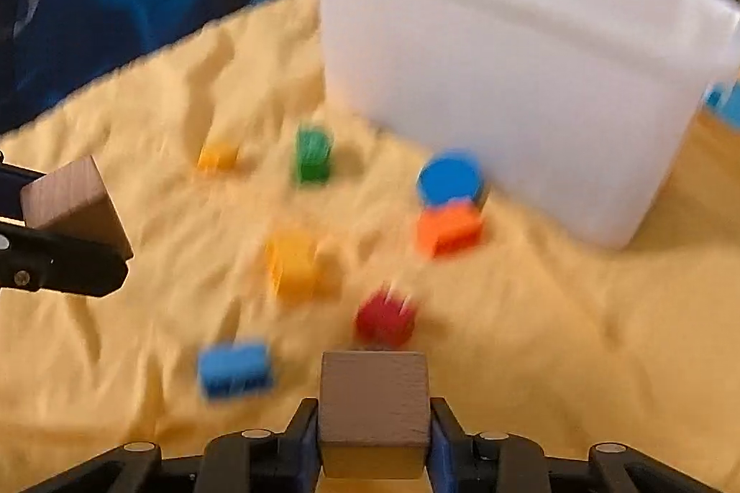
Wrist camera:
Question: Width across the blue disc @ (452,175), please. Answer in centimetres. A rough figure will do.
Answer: 4

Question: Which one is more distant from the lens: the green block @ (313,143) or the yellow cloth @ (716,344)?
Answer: green block

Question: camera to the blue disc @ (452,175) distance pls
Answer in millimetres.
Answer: 313

